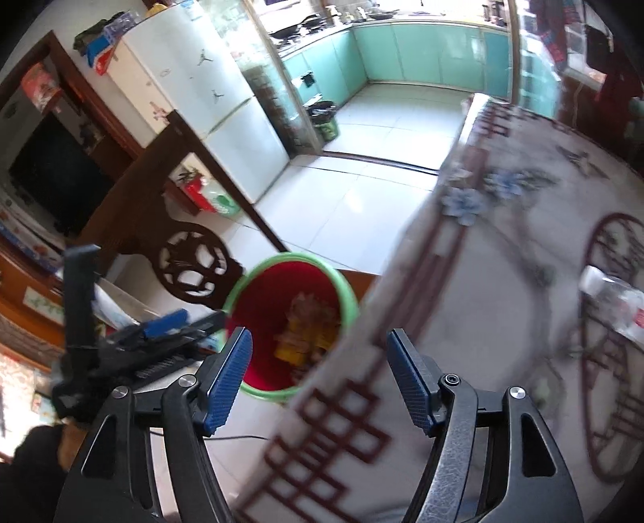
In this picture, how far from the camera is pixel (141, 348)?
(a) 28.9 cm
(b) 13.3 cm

(b)

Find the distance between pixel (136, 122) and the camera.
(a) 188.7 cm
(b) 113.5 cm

(b)

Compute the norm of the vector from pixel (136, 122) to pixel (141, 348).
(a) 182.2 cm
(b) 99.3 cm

(a)

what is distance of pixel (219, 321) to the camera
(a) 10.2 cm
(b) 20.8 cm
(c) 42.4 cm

(b)

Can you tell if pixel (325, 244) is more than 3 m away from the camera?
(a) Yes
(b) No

(b)

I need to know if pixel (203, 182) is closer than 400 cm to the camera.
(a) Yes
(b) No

(a)

